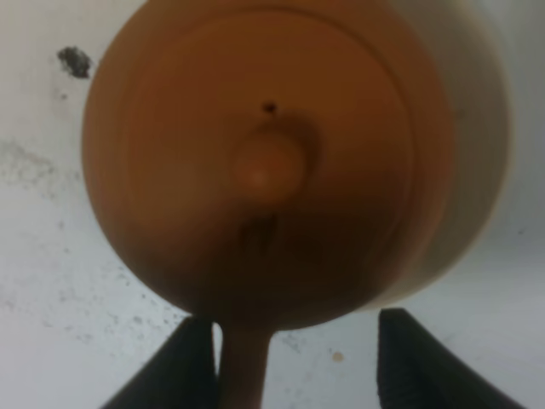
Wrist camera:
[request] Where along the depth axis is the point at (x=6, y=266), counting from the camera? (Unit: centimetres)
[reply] 18.6
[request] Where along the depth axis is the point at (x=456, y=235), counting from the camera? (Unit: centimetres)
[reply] 16.1
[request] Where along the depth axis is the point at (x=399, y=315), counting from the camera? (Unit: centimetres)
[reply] 11.2
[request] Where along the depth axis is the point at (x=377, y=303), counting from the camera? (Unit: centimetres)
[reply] 17.1
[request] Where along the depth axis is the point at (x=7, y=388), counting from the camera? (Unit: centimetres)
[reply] 19.5
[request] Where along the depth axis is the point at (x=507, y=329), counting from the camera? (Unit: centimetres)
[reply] 16.7
